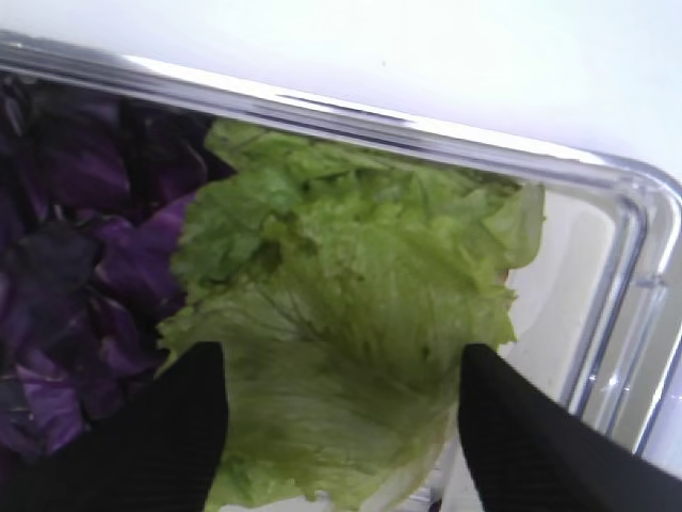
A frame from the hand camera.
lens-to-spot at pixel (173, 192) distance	13.8cm
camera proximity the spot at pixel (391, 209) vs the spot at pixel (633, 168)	the spot at pixel (391, 209)
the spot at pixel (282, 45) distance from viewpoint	14.6cm
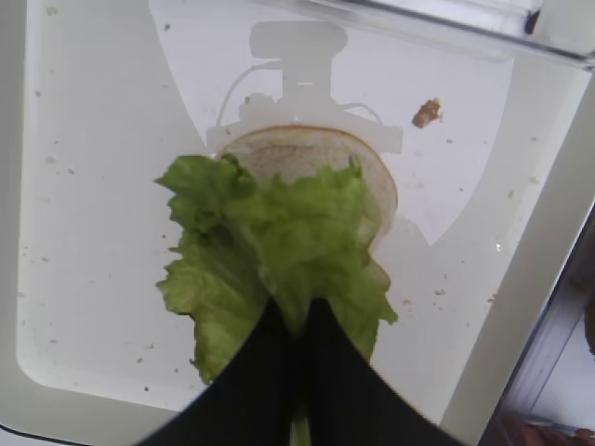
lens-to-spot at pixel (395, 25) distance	18.7cm
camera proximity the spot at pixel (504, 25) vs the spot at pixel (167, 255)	the spot at pixel (504, 25)
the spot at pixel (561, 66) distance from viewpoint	19.2cm
